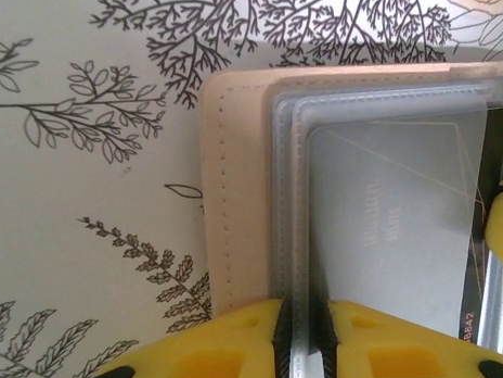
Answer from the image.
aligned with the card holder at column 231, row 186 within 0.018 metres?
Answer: No
